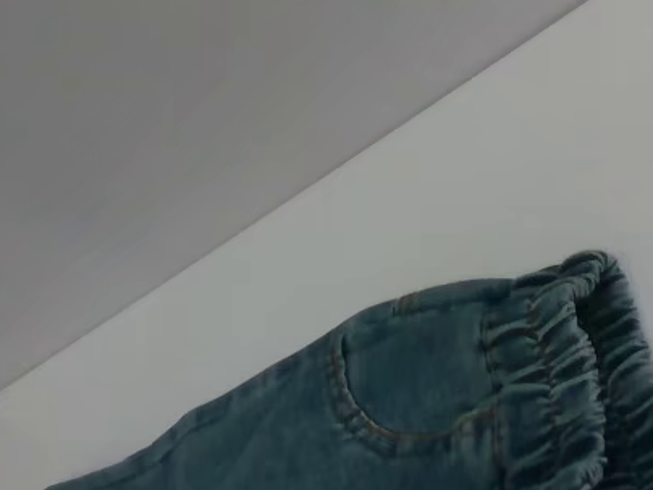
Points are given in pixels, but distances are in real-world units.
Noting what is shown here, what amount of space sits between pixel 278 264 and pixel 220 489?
0.12 m

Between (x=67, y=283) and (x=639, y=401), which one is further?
(x=67, y=283)

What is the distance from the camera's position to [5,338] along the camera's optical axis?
1.976ft

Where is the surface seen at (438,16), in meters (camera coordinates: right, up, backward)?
(0.049, 0.099, -0.426)

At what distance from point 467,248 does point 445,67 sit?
9.6cm

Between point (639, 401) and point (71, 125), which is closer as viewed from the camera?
point (639, 401)

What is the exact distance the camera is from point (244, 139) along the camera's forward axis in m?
0.48

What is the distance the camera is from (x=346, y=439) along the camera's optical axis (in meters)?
0.39

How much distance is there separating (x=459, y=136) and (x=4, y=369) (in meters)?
0.35

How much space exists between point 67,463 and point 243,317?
142mm

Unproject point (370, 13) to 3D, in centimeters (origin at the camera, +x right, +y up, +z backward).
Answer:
(1.9, 9.9, -42.0)

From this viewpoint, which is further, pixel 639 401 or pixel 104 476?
pixel 104 476

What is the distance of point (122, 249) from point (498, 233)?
0.23 metres

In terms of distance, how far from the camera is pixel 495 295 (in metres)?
0.36

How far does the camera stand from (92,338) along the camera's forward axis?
23.49 inches

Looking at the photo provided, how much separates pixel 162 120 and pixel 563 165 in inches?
7.34

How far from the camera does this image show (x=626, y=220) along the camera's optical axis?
14.00 inches

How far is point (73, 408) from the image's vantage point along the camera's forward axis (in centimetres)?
57.5

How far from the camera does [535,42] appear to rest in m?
0.44

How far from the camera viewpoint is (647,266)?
1.116 ft

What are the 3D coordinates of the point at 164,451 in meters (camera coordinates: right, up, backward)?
(-0.078, -0.099, -0.474)
